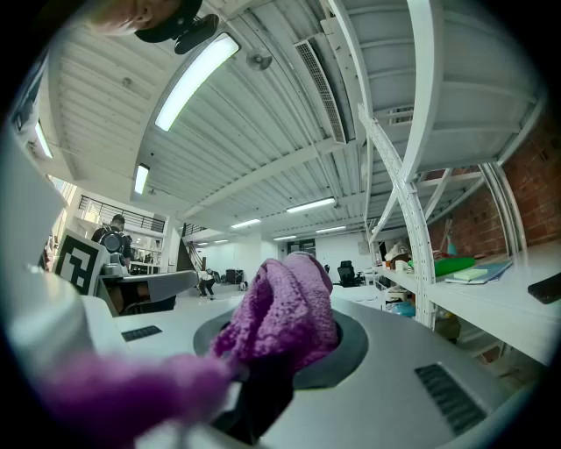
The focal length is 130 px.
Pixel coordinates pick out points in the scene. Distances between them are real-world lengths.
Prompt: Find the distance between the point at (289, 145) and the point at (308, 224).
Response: Close to 4.21 m.

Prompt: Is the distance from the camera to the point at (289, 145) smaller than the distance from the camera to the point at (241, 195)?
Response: Yep

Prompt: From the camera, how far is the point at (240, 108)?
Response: Close to 1.30 m.

